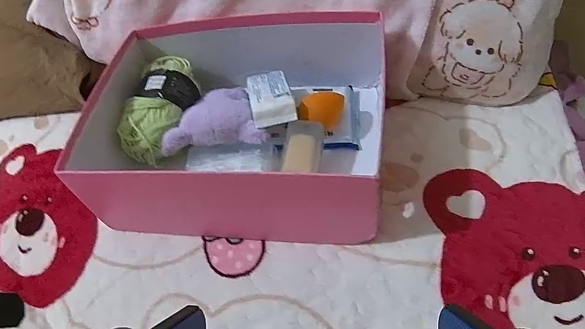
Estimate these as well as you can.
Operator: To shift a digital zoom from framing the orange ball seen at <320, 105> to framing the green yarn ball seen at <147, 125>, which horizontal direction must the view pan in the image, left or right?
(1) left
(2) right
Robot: 1
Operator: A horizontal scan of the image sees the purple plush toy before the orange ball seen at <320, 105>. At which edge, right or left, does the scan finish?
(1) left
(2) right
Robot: 2
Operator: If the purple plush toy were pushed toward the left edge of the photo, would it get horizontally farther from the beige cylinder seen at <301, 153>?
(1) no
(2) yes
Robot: 2
